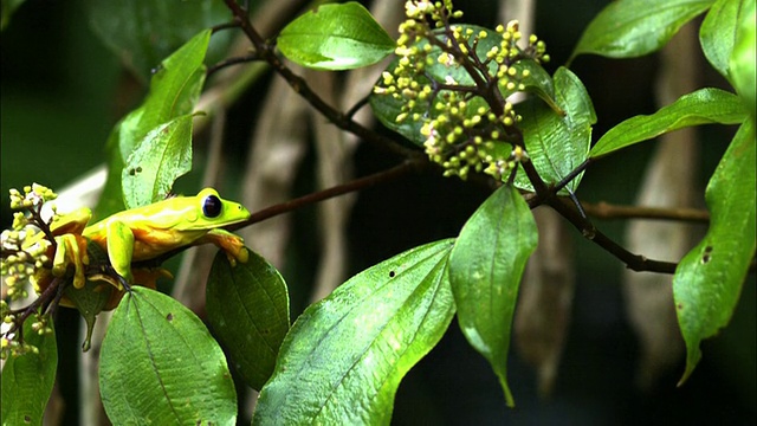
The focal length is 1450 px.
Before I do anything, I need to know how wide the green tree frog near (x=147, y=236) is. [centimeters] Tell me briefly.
About 2.2cm across.
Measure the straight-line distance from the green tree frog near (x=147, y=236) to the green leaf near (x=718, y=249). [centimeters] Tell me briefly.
The distance is about 15.5cm.
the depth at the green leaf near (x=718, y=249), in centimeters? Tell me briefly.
33.8cm, roughly.
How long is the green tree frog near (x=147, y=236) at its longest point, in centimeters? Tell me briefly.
It's 6.0cm long.
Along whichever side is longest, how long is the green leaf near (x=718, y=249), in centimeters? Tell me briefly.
around 6.3cm
